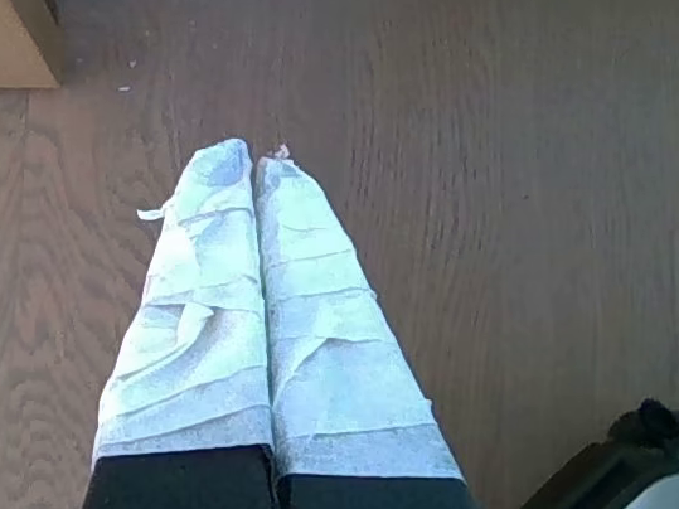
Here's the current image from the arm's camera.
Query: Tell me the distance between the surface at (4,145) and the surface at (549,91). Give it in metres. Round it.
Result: 0.45
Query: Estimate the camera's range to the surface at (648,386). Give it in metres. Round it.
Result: 0.71
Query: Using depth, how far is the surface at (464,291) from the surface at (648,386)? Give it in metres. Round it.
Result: 0.16
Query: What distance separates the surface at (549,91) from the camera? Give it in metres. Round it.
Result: 0.72
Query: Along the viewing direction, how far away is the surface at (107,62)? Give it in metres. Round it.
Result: 0.65
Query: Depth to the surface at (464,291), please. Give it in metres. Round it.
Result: 0.69
